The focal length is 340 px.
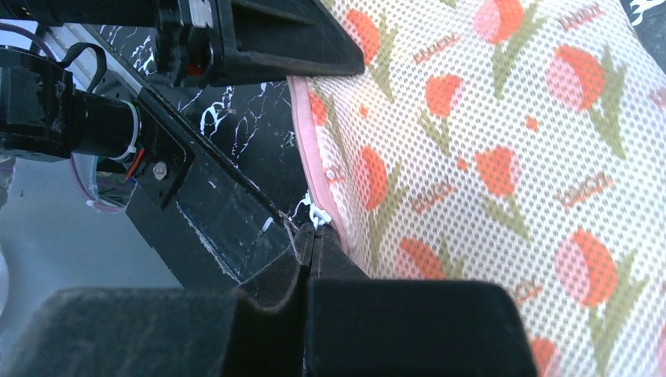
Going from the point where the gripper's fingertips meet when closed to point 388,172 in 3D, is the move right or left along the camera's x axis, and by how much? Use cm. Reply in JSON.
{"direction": "right", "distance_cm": 3.4}

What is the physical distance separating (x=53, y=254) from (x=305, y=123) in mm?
501

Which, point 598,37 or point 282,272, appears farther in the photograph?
point 598,37

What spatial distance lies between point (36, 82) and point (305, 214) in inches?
9.43

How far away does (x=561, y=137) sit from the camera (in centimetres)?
14.8

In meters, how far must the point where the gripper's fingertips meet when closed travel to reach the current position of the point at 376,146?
0.051

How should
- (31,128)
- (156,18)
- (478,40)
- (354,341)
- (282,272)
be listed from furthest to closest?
(31,128) → (478,40) → (156,18) → (282,272) → (354,341)

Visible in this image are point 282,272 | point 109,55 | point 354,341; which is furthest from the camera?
point 109,55

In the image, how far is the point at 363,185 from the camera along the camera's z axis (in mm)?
163

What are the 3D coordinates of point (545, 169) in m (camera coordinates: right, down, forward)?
(0.092, -0.010, 0.147)

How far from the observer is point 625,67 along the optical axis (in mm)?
151

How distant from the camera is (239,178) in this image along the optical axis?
1.000 feet

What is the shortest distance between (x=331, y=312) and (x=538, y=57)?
0.556ft

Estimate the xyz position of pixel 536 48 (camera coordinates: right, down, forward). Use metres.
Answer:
(0.093, -0.066, 0.155)

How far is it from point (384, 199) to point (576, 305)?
9.0 cm

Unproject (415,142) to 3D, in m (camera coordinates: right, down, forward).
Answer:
(0.039, -0.024, 0.163)

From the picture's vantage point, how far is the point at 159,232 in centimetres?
34.9

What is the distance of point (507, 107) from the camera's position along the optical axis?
0.154 meters

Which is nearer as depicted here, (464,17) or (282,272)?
(282,272)

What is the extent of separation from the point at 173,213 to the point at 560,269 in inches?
12.75

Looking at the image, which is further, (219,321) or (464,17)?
(464,17)

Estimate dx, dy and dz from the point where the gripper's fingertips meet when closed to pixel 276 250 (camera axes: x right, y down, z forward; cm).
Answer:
(-3.8, 3.0, 12.8)

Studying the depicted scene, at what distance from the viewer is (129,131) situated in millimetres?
346

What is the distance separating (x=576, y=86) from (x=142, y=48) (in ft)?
1.369

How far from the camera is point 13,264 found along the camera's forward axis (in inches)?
20.43

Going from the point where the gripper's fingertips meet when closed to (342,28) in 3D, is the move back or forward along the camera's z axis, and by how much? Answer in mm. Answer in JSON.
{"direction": "forward", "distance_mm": 27}

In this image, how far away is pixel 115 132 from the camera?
13.13 inches
